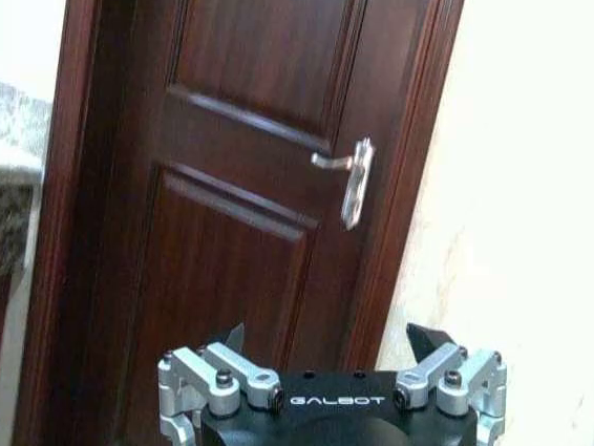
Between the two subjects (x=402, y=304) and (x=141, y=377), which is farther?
(x=141, y=377)

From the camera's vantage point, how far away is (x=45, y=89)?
0.81 metres

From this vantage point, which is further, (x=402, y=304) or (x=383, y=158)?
(x=383, y=158)

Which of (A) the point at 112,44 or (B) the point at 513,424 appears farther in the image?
(A) the point at 112,44

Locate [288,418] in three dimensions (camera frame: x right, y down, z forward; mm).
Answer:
(-3, 52, 123)

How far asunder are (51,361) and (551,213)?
3.732 ft

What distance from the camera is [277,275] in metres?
0.81

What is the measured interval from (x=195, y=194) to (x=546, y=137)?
0.73 m

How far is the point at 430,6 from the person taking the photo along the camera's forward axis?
597 millimetres

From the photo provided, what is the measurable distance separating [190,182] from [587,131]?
2.646 feet

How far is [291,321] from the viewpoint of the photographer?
807 millimetres

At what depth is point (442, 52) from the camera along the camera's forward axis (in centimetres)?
58.8

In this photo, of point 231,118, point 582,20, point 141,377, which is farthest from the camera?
point 141,377

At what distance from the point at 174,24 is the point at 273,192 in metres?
0.39

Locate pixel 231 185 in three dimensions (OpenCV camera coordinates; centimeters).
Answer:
(-15.5, -6.9, 82.6)

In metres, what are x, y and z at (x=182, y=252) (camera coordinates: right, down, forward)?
(-0.286, 0.054, 0.869)

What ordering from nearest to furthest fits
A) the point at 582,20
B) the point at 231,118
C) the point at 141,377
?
the point at 582,20
the point at 231,118
the point at 141,377

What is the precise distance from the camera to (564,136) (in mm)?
567

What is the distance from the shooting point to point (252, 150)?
0.81 metres

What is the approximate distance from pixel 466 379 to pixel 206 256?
2.546 ft

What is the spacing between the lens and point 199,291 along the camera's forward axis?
86.4cm

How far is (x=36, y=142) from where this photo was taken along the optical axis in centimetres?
81.1

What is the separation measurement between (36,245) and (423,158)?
0.89 metres
